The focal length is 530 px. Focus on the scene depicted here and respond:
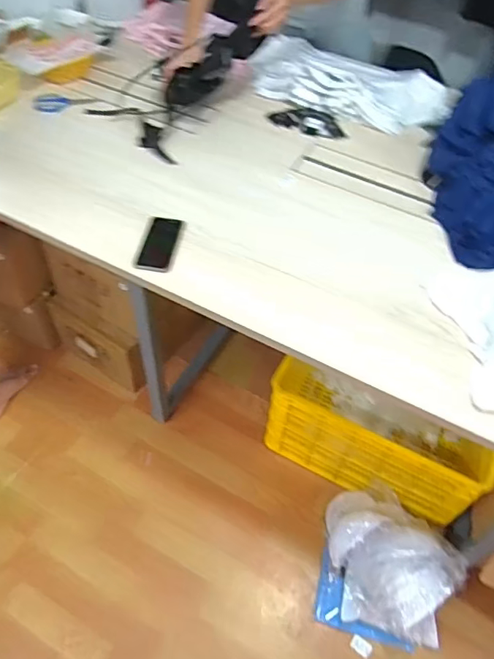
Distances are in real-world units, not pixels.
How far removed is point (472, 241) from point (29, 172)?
1.13 m

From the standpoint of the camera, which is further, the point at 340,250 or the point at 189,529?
the point at 189,529

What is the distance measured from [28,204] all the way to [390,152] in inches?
39.09

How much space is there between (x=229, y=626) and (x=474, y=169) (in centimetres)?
130.9

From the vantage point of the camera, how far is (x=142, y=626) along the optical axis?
1.36 meters

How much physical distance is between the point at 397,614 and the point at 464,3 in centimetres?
234.0

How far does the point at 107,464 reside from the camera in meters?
1.64

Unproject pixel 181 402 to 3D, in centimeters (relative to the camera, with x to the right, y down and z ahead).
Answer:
(-22.5, 25.0, 180.9)

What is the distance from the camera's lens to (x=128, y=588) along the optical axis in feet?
4.62

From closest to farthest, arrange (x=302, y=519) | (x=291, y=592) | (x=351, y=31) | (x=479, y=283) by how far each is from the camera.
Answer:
(x=479, y=283) → (x=291, y=592) → (x=302, y=519) → (x=351, y=31)

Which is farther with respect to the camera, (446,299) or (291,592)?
(291,592)

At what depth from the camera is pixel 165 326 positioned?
1689 mm

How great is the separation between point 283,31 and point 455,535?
5.687 feet

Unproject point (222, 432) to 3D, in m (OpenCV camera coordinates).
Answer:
(-0.082, 0.344, 1.762)

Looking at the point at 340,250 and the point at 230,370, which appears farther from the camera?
the point at 230,370

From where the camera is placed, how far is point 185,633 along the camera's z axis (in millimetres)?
1350

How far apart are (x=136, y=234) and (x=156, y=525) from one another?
84.8cm

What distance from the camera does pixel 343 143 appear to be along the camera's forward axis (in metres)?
1.50

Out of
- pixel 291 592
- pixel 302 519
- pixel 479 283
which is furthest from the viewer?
pixel 302 519

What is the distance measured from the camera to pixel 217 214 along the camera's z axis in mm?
1272

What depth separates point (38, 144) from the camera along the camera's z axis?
141.6 cm

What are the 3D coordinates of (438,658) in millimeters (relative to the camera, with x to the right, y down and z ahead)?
(478, 820, 1310)

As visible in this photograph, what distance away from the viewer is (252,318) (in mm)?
974
